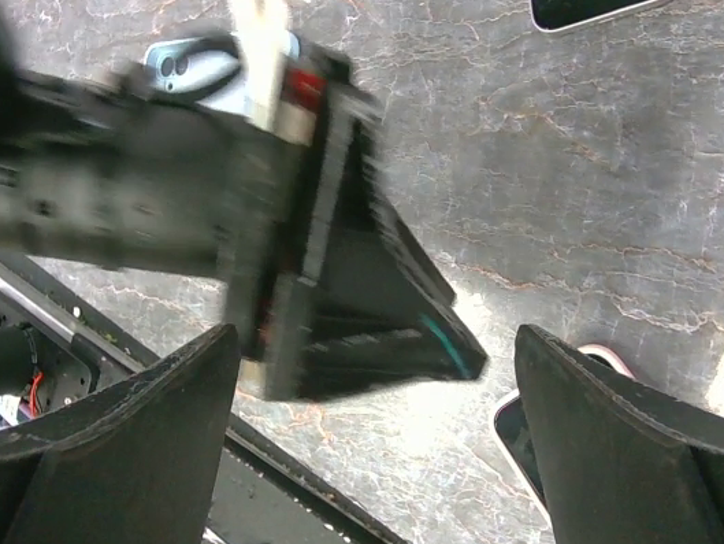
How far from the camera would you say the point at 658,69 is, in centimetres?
24.7 centimetres
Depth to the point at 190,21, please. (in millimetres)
417 millimetres
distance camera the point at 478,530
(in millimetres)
294 millimetres
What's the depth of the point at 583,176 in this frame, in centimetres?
26.6 centimetres
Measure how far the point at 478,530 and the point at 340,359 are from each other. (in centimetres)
17.8 centimetres
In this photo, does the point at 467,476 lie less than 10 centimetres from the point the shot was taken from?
no
